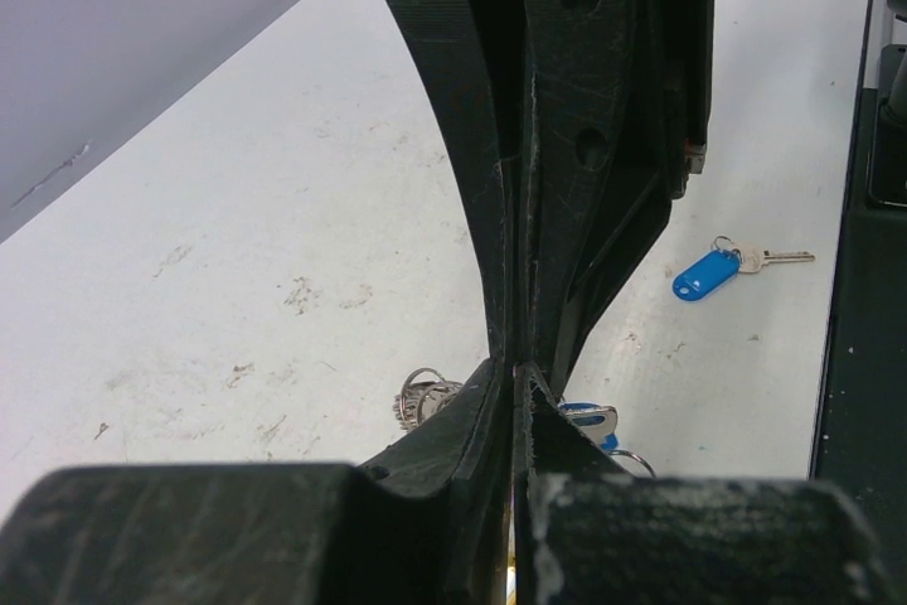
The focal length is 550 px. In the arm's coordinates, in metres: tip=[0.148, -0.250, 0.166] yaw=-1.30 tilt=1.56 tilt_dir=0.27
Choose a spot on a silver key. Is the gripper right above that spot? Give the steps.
Silver key: pixel (758, 257)
Spot straight below the gripper: (568, 539)
Gap right in the picture ~ 0.131 m
Gap up in the picture ~ 0.168 m
Picture right, in the arm's axes = (cos(yaw), sin(yaw)) = (cos(-1.30), sin(-1.30)) = (0.267, -0.964)
Picture up, in the arm's axes = (-sin(yaw), cos(yaw)) = (0.964, 0.267)
Move = gap right * picture right + gap up * picture up = 0.131 * (0.267, -0.964) + 0.168 * (0.964, 0.267) = (0.197, -0.081) m
Target = tip + move = (0.148, -0.250) + (0.197, -0.081) = (0.345, -0.331) m
Length of the move = sqrt(0.197**2 + (-0.081)**2) = 0.213 m
Lined up (within 0.02 m)? 0.213 >= 0.02, so no
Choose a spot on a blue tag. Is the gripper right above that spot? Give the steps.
Blue tag: pixel (713, 270)
Spot straight below the gripper: (568, 539)
Gap right in the picture ~ 0.100 m
Gap up in the picture ~ 0.159 m
Picture right, in the arm's axes = (cos(yaw), sin(yaw)) = (cos(-1.30), sin(-1.30)) = (0.267, -0.964)
Picture up, in the arm's axes = (-sin(yaw), cos(yaw)) = (0.964, 0.267)
Move = gap right * picture right + gap up * picture up = 0.100 * (0.267, -0.964) + 0.159 * (0.964, 0.267) = (0.180, -0.054) m
Target = tip + move = (0.148, -0.250) + (0.180, -0.054) = (0.328, -0.304) m
Length of the move = sqrt(0.180**2 + (-0.054)**2) = 0.188 m
Lined up (within 0.02 m)? 0.188 >= 0.02, so no
